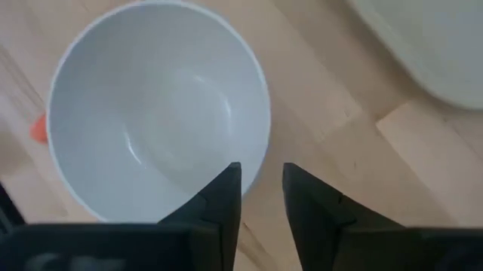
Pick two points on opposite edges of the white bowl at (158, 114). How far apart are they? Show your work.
True size ≈ 14.6 cm
Edge pixels: (49, 143), (262, 74)
Size in the image = sqrt((262 - 49)^2 + (143 - 74)^2) = 224 px
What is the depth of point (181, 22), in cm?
16.8
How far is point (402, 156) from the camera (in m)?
0.20
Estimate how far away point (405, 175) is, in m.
0.20
